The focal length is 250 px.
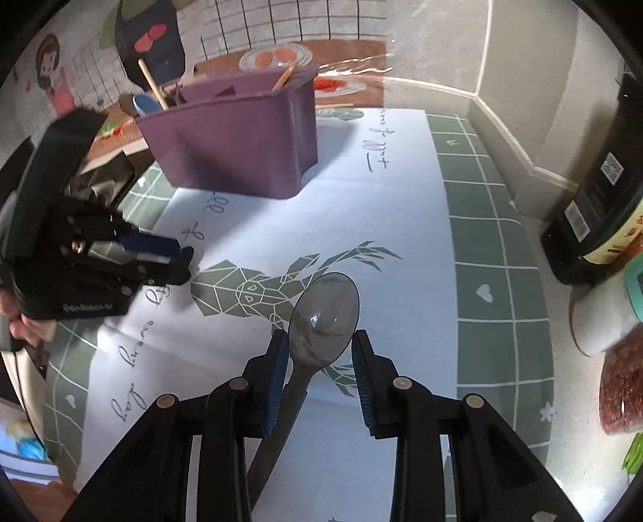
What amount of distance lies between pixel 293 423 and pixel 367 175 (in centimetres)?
22.3

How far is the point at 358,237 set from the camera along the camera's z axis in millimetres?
195

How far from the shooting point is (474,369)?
0.13 meters

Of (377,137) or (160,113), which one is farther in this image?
(377,137)

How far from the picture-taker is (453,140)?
0.24 m

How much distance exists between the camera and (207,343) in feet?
0.52

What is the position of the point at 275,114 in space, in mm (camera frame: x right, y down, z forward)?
(-32, -114, 149)

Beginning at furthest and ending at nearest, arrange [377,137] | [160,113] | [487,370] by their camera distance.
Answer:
[377,137], [160,113], [487,370]

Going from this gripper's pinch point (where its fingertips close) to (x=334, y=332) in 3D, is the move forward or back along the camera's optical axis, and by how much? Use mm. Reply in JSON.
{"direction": "forward", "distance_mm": 22}

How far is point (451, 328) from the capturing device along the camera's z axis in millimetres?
151

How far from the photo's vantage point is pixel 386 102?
29.8cm

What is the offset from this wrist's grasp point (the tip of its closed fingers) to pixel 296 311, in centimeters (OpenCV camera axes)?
(-1.7, -1.2, 2.9)

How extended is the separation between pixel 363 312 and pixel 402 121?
0.28 m

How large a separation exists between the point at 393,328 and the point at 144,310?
205 millimetres

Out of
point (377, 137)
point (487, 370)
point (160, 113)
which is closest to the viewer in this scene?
point (487, 370)

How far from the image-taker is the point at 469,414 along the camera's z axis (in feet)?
0.18

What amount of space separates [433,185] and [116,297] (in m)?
0.27

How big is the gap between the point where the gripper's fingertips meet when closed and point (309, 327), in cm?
2.5

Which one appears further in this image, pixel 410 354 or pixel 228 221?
pixel 228 221

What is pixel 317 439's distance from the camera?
123 mm

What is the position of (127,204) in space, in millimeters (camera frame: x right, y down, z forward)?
(-248, -88, 236)

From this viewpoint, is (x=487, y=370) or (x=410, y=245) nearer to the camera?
(x=487, y=370)

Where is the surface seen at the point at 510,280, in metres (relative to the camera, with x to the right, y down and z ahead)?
(0.152, 0.006, 0.156)

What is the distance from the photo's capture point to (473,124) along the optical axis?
25.8 centimetres

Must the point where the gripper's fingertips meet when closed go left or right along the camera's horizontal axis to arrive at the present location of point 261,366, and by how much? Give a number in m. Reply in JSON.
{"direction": "left", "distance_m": 0.024}

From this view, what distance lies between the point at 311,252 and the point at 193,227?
12.6cm
